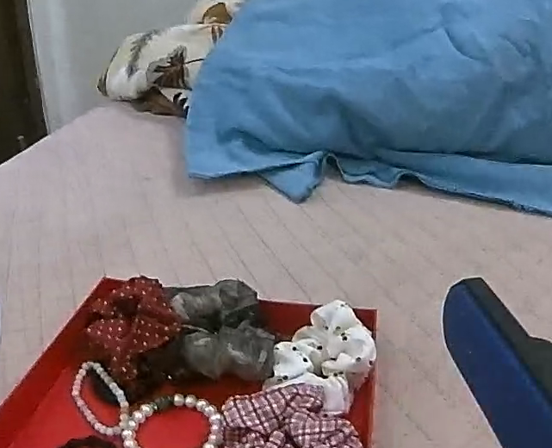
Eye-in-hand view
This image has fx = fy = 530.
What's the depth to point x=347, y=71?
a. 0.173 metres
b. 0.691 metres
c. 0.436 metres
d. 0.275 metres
b. 0.691 metres
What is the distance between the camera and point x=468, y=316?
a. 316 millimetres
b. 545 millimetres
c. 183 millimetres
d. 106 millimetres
d. 106 millimetres
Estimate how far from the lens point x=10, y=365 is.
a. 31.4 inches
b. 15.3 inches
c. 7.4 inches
b. 15.3 inches
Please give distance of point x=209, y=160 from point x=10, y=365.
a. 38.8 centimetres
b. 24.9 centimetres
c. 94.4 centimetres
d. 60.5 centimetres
a. 38.8 centimetres
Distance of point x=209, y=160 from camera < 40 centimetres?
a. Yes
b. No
b. No
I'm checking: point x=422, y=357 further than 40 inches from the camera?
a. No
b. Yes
a. No
